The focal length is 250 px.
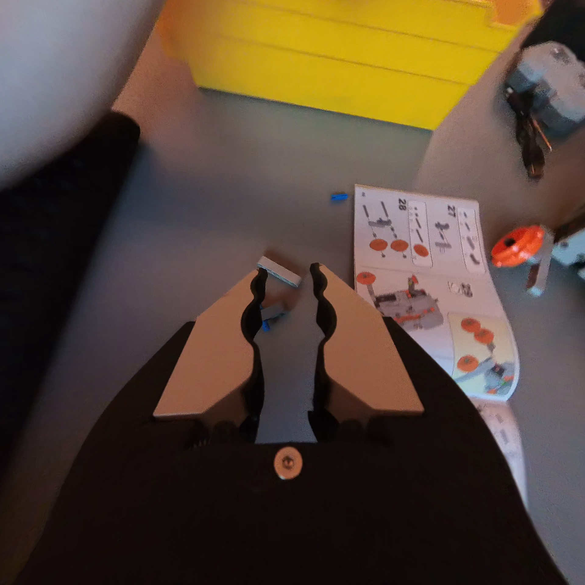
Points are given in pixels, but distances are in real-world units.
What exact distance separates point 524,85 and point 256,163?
32.5cm

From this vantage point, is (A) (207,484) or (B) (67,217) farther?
(B) (67,217)

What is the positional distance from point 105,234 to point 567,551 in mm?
412

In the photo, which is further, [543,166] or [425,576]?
[543,166]

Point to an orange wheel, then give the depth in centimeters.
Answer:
(517,245), 20.0 centimeters

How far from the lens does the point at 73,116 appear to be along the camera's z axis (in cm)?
16.0

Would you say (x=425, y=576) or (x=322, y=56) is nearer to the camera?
(x=425, y=576)

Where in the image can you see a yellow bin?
(332, 63)

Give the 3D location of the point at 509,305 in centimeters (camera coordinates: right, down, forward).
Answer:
(19.2, 1.2, 21.7)

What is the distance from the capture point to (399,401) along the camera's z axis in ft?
0.217

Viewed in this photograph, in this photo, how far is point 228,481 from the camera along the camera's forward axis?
0.156 ft

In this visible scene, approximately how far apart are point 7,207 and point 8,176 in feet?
0.086

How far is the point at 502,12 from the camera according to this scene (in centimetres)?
20.2

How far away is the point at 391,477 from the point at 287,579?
0.079ft

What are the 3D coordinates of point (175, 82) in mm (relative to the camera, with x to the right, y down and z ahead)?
(-125, -225, 263)

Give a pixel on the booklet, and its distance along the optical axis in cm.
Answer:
[443, 285], 21.0 cm

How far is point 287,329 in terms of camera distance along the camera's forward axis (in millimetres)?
195

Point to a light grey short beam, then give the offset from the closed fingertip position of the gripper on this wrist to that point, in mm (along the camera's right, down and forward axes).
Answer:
[279,271], offset (-9, -4, 48)

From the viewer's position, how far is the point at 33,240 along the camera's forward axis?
0.175m

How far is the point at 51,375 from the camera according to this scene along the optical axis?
0.171 m

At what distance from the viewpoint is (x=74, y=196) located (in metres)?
0.188

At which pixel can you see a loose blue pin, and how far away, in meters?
[339, 197], 0.232 meters
